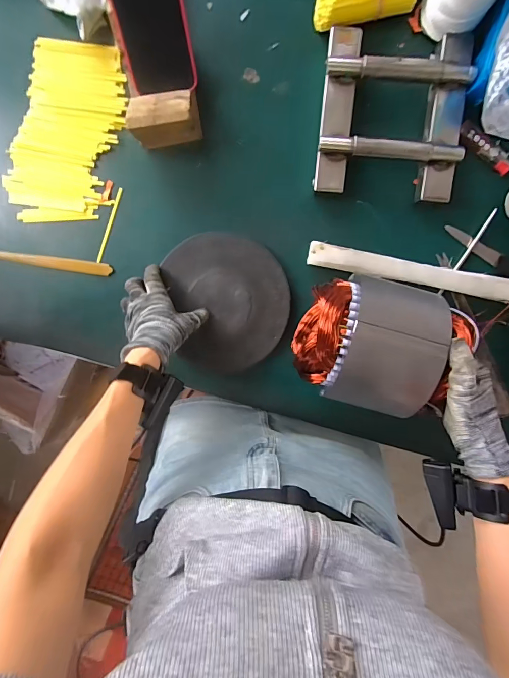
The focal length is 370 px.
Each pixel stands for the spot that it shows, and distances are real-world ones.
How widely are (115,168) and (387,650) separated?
0.578 metres

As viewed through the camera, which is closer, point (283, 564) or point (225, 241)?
point (283, 564)

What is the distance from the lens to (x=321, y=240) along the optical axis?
50.5cm

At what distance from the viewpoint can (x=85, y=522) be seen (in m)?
0.316

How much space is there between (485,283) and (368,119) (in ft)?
0.991

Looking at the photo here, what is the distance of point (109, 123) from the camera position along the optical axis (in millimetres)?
496

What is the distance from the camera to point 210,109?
1.625 ft

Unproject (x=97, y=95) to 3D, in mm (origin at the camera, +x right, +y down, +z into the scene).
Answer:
(-210, -325, 487)

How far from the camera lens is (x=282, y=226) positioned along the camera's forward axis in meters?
0.508

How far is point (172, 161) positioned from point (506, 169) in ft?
1.462

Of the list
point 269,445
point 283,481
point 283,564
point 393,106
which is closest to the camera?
point 283,564

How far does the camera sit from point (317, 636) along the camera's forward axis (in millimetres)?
193

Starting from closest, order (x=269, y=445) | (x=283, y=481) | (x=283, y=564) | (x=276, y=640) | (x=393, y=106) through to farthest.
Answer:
(x=276, y=640)
(x=283, y=564)
(x=283, y=481)
(x=269, y=445)
(x=393, y=106)

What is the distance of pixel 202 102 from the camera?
0.492 meters

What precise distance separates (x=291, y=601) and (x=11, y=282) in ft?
1.769

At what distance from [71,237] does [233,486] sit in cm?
41.0

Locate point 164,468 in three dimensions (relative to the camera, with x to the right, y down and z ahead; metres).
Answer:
(-0.124, 0.180, 0.506)

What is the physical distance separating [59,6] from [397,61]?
42.6 cm

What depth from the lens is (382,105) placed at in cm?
53.9

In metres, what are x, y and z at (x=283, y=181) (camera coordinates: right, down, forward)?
(0.039, -0.214, 0.497)

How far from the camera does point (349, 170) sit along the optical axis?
47.7 centimetres

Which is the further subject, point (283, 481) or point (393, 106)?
point (393, 106)

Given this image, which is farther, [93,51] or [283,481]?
[93,51]
